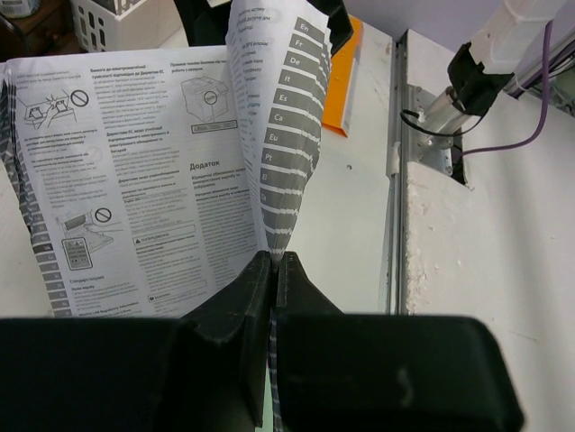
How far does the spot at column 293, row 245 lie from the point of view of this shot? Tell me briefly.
Maybe 17.4 inches.

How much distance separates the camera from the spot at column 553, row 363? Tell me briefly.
Maybe 20.2 inches.

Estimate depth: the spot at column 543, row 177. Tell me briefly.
Around 29.1 inches.

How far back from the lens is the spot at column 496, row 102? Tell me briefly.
About 31.6 inches from the camera.

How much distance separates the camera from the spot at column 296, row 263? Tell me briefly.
About 5.1 inches.

